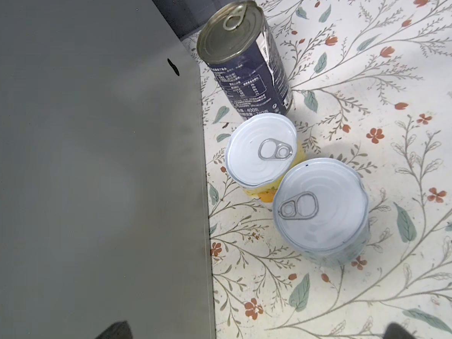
From where the fingers are now, what move reaches the dark-blue can near (237, 47)? Give all three directions. Answer in a sentence.
Go 1.4 cm left, 9.3 cm up and 21.3 cm forward.
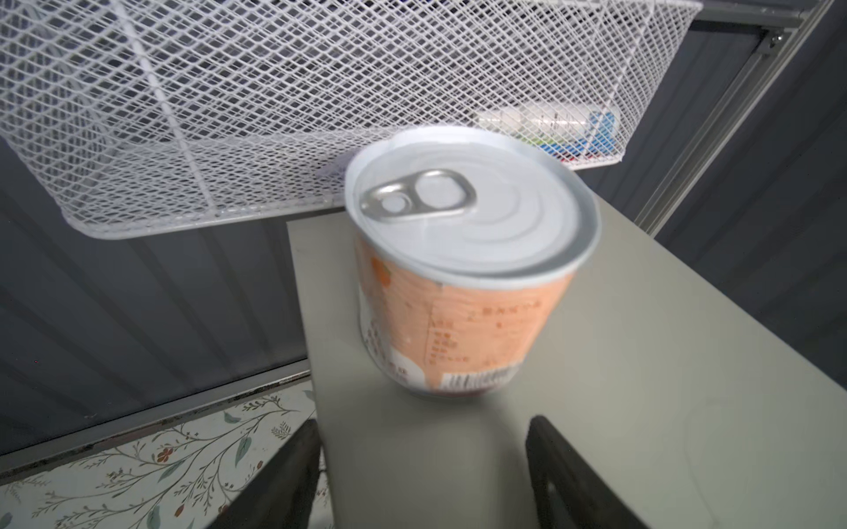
From where the fingers are now, what move reaches the can near (474, 217)? Give all three directions. Answer in a sentence.
Go 1.5 cm right, 6.1 cm up and 1.9 cm forward.
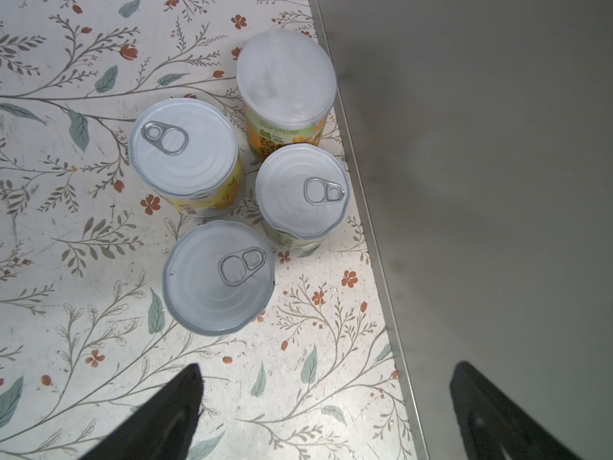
From where the fingers are now, what move reaches the can near (185, 158)? Give all three directions. Answer in a sentence.
Go 10.3 cm left, 4.6 cm up and 13.3 cm forward.
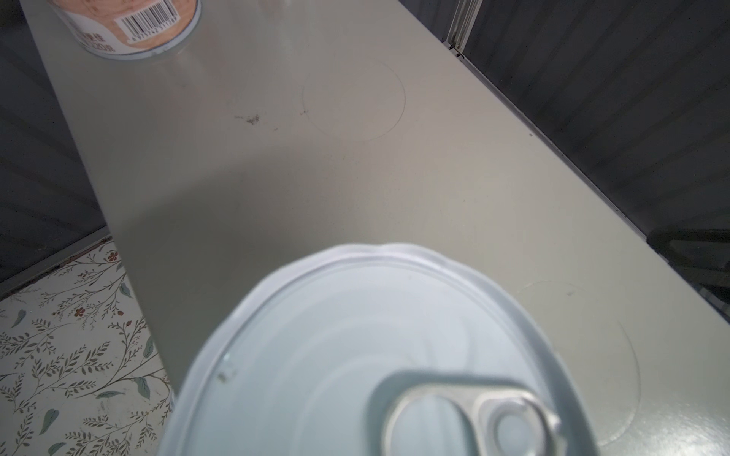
From where the fingers are now, what move reaches the can near (120, 29)? Give all three directions. Answer in a sentence.
Go 12.9 cm left, 11.5 cm up and 10.7 cm forward.
